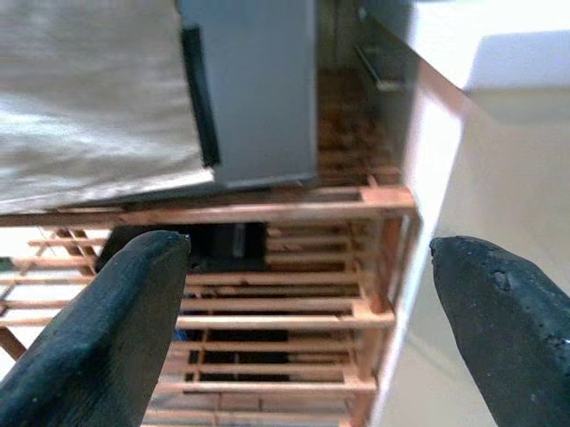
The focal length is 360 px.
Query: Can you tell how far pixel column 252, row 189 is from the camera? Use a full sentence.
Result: The distance between the lens and pixel column 252, row 189 is 14.9 inches.
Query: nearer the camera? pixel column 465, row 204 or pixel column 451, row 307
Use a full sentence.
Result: When pixel column 465, row 204 and pixel column 451, row 307 are compared by distance to the camera, the closer is pixel column 451, row 307.
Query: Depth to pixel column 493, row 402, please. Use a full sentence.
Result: In this image, the depth of pixel column 493, row 402 is roughly 2.9 inches.
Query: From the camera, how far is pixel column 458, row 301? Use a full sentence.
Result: The camera sees pixel column 458, row 301 at a depth of 3.5 inches.
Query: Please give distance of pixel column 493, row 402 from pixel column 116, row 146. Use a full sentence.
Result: In the real scene, pixel column 493, row 402 and pixel column 116, row 146 are separated by 12.5 inches, point to point.
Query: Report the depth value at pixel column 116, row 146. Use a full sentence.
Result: The z-distance from the camera to pixel column 116, row 146 is 12.3 inches.
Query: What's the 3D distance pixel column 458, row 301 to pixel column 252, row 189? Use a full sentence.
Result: Pixel column 458, row 301 and pixel column 252, row 189 are 11.9 inches apart.
